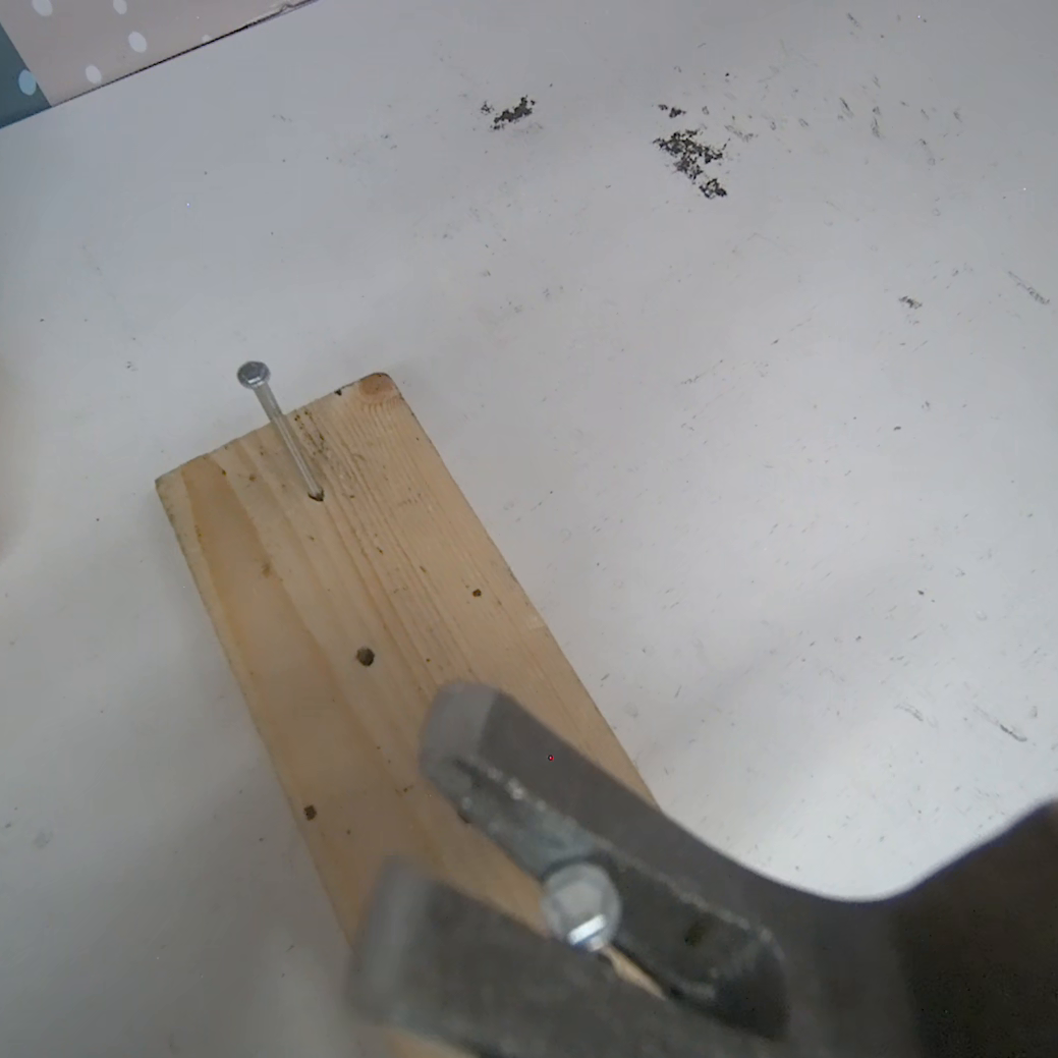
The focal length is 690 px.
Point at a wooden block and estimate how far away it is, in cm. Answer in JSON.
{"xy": [362, 592], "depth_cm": 19.4}
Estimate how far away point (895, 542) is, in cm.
24.9
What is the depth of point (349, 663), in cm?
18.6
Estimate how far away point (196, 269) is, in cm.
30.0
